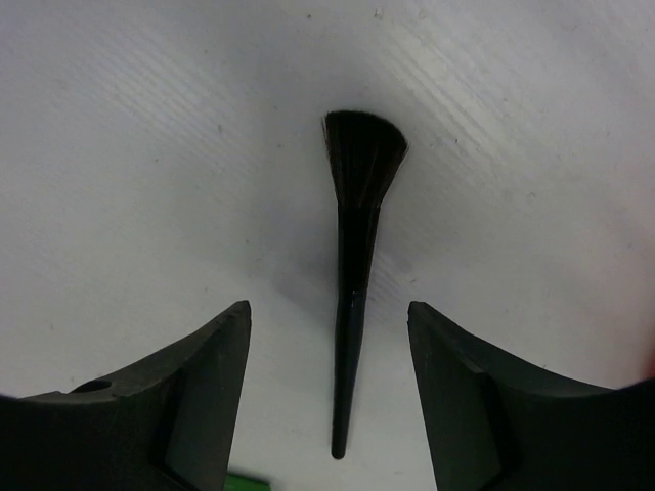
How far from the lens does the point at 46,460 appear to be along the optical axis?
0.158 feet

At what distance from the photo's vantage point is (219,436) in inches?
4.24

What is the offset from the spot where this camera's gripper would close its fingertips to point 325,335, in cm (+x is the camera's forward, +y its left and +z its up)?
(2.9, 0.1, -1.5)

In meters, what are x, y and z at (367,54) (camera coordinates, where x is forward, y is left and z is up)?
(0.125, -0.011, 0.060)

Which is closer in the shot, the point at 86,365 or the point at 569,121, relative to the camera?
the point at 569,121

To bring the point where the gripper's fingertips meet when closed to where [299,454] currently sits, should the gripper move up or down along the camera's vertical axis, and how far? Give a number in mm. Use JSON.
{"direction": "down", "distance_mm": 89}

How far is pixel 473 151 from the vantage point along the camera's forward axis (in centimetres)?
13.8

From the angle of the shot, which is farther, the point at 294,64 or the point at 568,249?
the point at 568,249

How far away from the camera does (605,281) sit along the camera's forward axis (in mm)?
161

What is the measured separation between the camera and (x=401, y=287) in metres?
0.165

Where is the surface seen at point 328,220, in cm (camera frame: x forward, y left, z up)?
(15.2, 0.2, 1.0)

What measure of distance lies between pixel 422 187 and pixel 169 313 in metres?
0.119

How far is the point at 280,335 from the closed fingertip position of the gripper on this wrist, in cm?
4.0

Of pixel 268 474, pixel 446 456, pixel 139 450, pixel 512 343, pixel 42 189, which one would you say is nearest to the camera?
pixel 139 450

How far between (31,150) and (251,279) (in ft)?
0.300

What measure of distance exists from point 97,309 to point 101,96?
0.092m

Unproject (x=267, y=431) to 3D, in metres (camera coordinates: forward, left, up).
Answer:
(0.209, 0.034, -0.096)

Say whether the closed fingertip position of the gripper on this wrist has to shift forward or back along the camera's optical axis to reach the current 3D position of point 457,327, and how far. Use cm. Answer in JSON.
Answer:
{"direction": "back", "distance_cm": 3.7}

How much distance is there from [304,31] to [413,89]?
39 mm

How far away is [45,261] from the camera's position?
0.539ft

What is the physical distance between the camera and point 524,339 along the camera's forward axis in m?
0.176

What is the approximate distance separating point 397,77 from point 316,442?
7.13 inches

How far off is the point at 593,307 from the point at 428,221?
83mm

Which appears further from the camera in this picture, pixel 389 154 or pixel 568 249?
pixel 568 249

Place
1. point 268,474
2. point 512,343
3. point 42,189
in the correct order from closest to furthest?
point 42,189, point 512,343, point 268,474

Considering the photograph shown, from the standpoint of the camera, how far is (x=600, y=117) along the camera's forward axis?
0.432 feet

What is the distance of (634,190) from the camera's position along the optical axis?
5.63 inches
